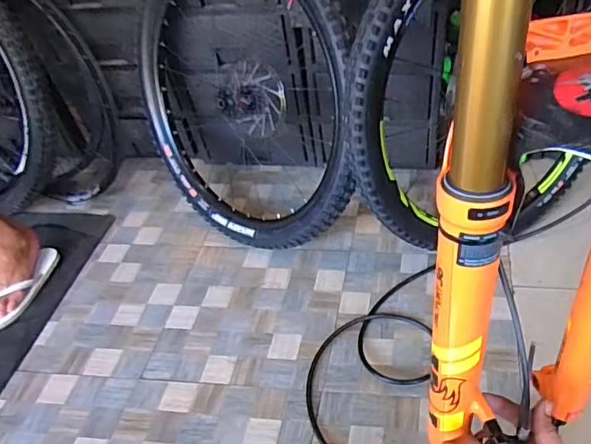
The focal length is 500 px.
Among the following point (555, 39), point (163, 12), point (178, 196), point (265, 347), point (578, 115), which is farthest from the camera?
point (178, 196)

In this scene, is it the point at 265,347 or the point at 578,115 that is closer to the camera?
the point at 578,115

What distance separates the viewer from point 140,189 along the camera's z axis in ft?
5.176

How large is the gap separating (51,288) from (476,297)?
4.001ft

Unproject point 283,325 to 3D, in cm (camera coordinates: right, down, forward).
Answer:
(-2.0, 24.0, 113.1)

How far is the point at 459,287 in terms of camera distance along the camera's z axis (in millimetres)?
344

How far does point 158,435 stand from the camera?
98.8cm

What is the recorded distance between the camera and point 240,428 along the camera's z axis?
0.965m

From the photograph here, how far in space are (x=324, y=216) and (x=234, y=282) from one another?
31.3 cm

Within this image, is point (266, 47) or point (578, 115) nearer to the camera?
point (578, 115)

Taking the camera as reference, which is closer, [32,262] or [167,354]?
[167,354]

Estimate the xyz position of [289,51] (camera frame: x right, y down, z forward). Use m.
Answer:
(-0.002, -0.424, 1.340)

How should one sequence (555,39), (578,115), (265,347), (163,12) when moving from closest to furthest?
(578,115)
(555,39)
(265,347)
(163,12)

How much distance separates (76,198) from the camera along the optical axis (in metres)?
1.568

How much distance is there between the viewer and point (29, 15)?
55.74 inches

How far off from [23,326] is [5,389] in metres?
0.162

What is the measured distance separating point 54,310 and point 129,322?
0.187m

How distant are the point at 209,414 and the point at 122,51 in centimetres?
98.4

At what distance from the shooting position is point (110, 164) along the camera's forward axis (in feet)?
5.209

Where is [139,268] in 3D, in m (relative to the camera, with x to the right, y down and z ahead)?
(-0.387, 0.128, 1.360)

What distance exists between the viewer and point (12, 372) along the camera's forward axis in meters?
1.166

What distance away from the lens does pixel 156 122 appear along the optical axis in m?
1.404

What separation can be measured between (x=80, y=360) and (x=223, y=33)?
32.59 inches
